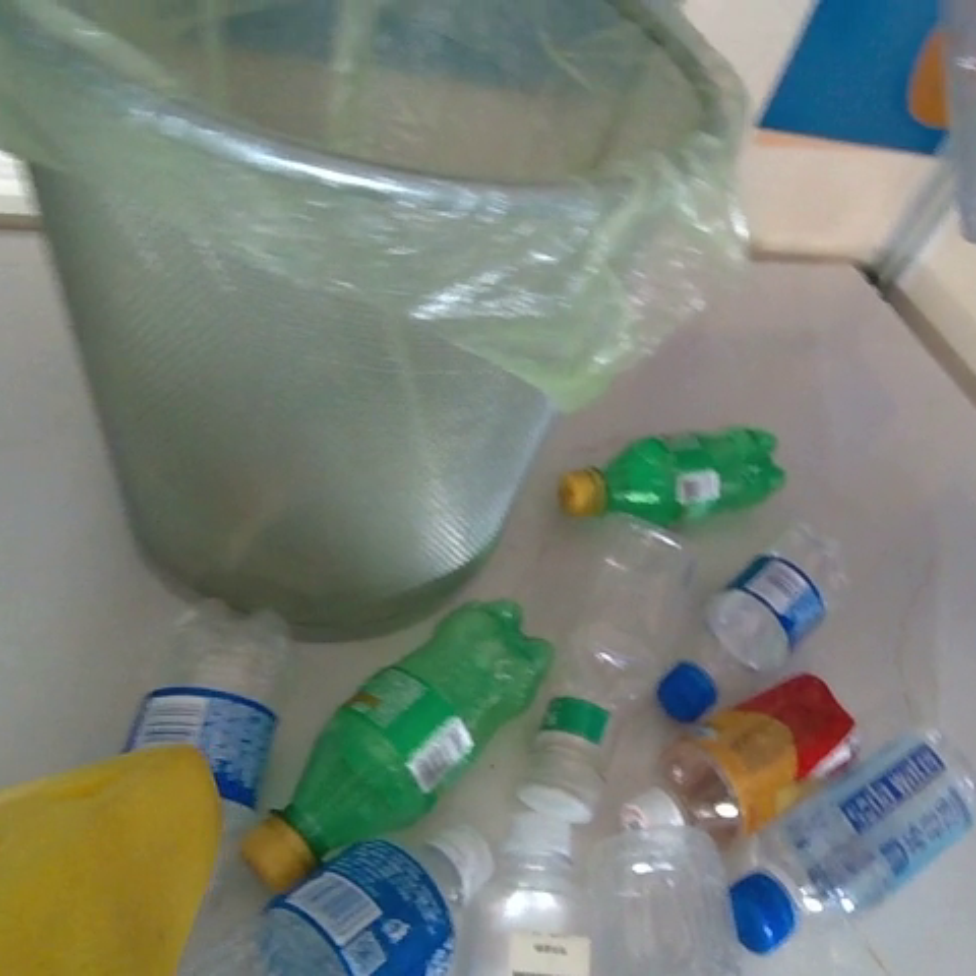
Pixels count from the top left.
If you removed whichever of the blue-capped bottle at column 783, row 594 or the yellow cap at column 277, row 852 is further right in the image, which would remain?
the yellow cap

Setting something down next to the yellow cap at column 277, row 852 but not between the blue-capped bottle at column 783, row 594 and the yellow cap at column 277, row 852, which side of the yellow cap at column 277, row 852 should it go, right or left?
left

Which would a lidar pulse from the camera bounce back from sooner: the yellow cap at column 277, row 852 or the blue-capped bottle at column 783, row 594?
the yellow cap

